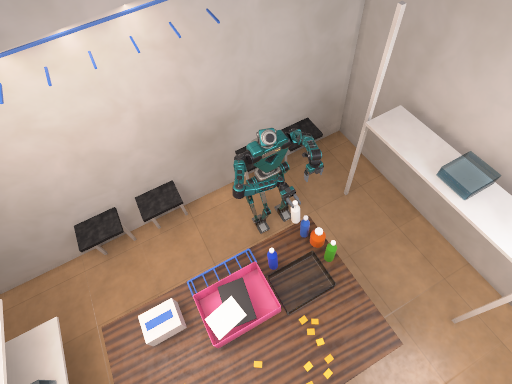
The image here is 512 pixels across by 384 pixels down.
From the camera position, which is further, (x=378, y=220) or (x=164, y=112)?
(x=378, y=220)

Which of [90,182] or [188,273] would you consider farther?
[188,273]

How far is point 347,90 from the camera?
3.382 metres

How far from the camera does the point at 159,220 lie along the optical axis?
3.426 meters

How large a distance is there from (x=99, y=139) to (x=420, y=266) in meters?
3.007

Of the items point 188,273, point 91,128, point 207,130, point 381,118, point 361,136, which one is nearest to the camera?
point 91,128

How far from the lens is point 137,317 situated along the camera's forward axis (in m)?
2.152

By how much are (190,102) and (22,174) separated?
4.422ft

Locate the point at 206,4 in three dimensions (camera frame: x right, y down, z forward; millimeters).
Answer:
(-322, -1220, 2013)

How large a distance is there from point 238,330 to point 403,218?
2.095m

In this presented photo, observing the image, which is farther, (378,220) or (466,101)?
(378,220)

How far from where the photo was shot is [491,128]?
2.116m

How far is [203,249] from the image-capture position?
319.5 centimetres

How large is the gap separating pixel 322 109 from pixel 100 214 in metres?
2.533

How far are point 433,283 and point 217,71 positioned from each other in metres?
2.645

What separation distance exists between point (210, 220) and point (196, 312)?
4.406 ft

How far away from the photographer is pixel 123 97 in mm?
2210

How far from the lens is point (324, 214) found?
3.290 m

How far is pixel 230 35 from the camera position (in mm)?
2253

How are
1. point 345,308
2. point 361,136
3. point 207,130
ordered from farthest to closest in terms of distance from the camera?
point 207,130 > point 361,136 > point 345,308

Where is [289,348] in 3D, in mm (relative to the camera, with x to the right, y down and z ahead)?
(213, 995, 1967)

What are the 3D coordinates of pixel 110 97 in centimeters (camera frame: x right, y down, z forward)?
(-101.7, -66.1, 216.4)

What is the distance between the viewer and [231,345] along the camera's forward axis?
2.006 meters
